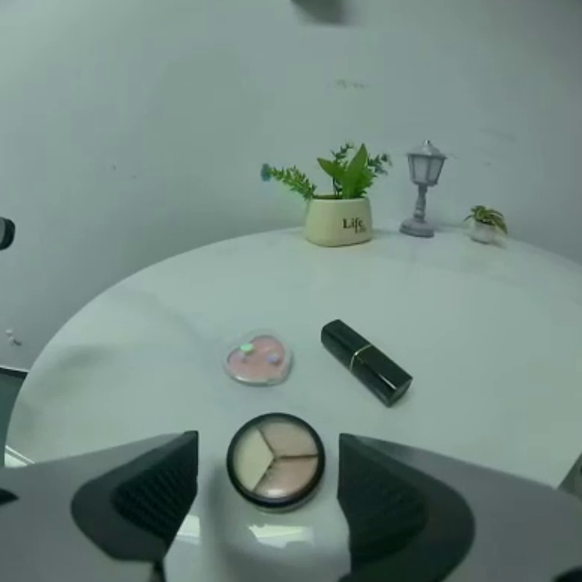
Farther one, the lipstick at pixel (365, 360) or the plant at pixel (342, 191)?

The plant

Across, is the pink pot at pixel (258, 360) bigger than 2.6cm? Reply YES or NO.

YES

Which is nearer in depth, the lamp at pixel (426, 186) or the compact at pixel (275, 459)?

The compact

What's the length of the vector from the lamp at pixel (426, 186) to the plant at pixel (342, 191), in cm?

19.0cm

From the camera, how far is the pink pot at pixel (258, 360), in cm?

17.6cm

